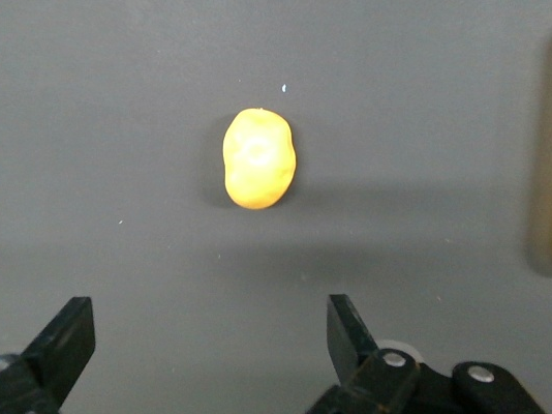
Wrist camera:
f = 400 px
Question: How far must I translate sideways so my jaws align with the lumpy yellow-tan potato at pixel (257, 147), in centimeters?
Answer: Right by 2.9 centimeters

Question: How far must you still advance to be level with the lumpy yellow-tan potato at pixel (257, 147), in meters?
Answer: 0.200 meters

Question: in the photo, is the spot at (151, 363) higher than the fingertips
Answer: No

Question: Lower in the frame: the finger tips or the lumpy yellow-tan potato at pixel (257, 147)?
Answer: The finger tips

